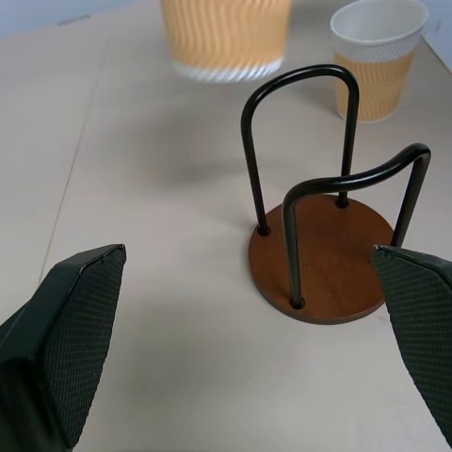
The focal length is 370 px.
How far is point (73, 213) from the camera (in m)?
0.36
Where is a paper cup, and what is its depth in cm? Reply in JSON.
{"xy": [369, 56], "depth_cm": 29.1}
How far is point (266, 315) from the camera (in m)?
0.26
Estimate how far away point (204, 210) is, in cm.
32.0
